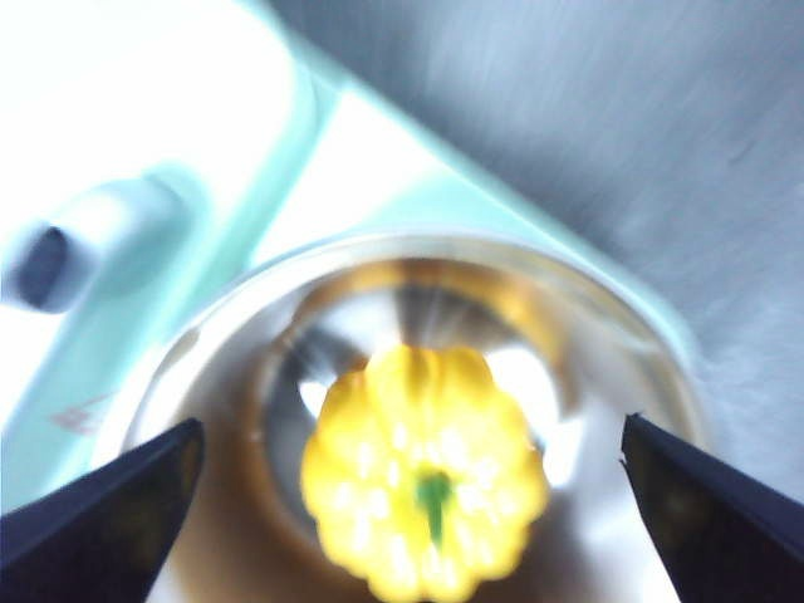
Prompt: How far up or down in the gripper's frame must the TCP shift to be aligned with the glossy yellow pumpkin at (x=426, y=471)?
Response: Move 4cm down.

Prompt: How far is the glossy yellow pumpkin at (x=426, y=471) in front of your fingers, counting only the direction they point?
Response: 4cm along the approach axis.

